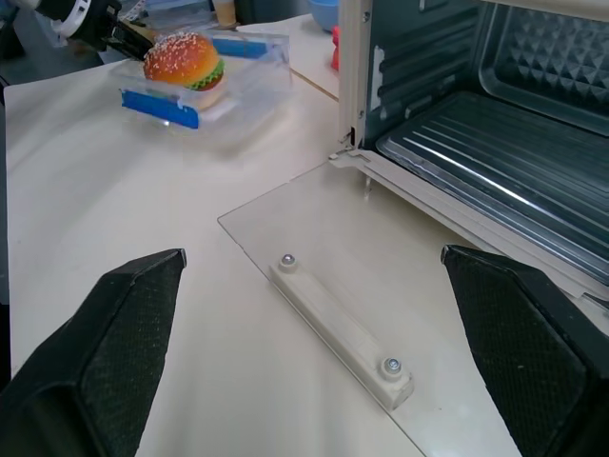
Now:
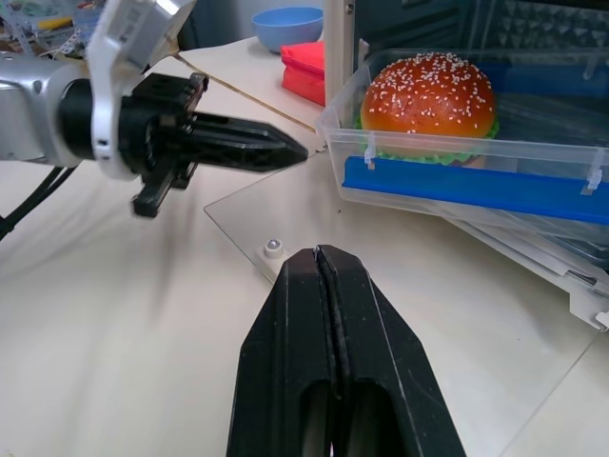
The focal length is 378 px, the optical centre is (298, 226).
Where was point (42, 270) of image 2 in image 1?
[107, 221]
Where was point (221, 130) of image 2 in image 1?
moved
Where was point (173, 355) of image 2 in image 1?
[215, 303]
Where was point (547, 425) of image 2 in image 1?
hidden
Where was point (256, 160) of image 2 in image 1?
moved
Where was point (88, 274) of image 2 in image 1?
[146, 228]
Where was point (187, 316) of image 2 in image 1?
[229, 272]
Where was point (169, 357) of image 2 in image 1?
[211, 304]
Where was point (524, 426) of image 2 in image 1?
hidden
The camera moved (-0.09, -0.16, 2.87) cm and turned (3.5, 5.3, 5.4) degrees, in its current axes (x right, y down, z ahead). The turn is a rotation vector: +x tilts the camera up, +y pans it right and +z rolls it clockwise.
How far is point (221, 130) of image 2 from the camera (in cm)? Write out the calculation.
In image 1: it moved, so can't triangulate
Estimated depth ≈ 22.6 cm
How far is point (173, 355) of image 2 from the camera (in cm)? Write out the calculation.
In image 1: (215, 303)
Lens distortion: small
Without the rotation = (215, 303) rotated by (-3.5, -5.3, -5.4) degrees = (185, 339)
Disparity in y = 339 - 355 = -16 px
Pixels from centre = 339 - 226 = 113 px
Depth = (focal length × move down - pixels from centre × move ahead) / disparity = (378 × (-0.16) - 113 × 2.87) / (-16) = (-60.48 - 324.31) / (-16) = -384.79 / (-16) = 24.0 cm
